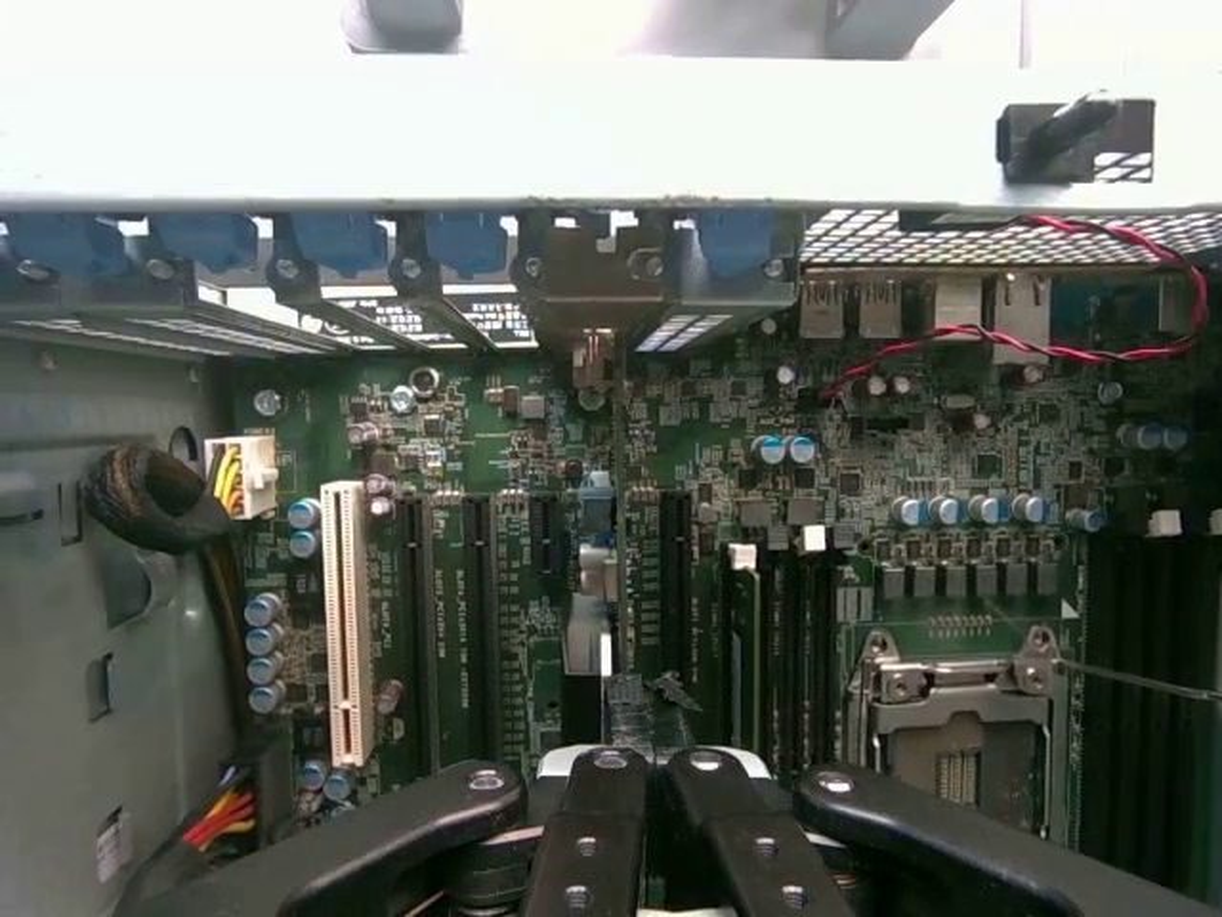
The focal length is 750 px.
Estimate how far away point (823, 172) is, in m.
0.087
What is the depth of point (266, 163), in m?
0.083
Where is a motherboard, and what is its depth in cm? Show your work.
Location: (829, 564)
Edges: (244, 540), (1089, 565)
Apparent size = √((1089 − 244)² + (565 − 540)²) = 845 px
Real size ≈ 27.5 cm
Distance from the camera = focal length × real size / apparent size = 750 × 27.5 / 845 = 24.4 cm
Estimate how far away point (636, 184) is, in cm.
8.6
